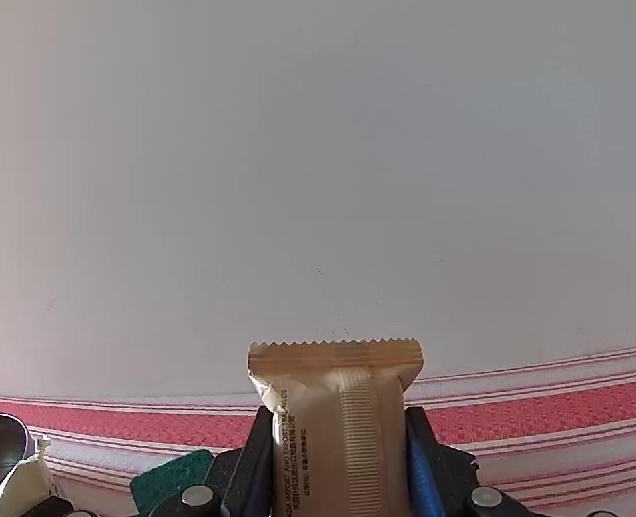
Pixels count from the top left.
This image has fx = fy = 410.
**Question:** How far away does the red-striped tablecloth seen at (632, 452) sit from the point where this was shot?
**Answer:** The camera is 7.6 in from the red-striped tablecloth seen at (632, 452).

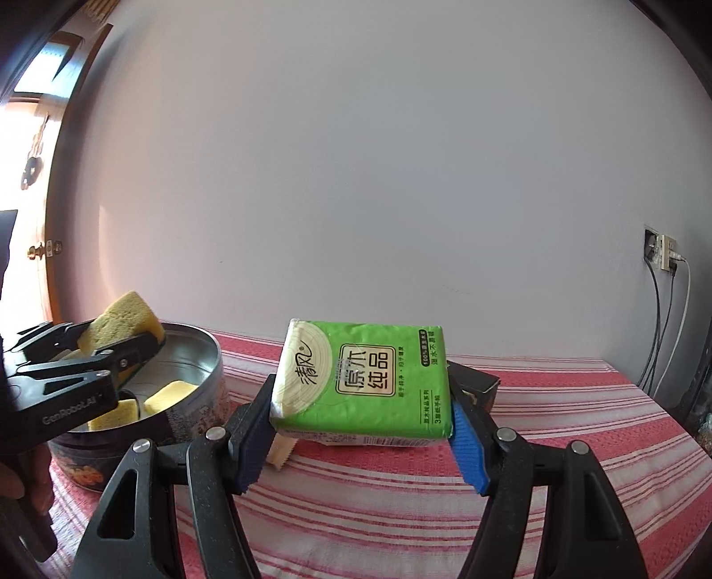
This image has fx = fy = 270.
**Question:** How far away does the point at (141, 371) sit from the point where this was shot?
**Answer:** The camera is 12.0 in from the point at (141, 371).

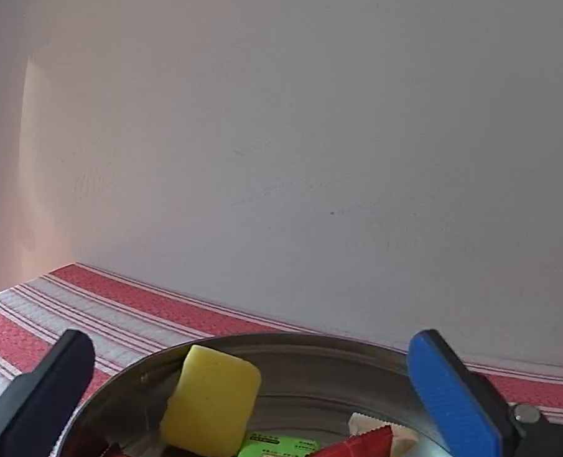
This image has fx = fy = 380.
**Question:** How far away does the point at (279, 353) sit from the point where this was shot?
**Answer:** The camera is 10.4 in from the point at (279, 353).

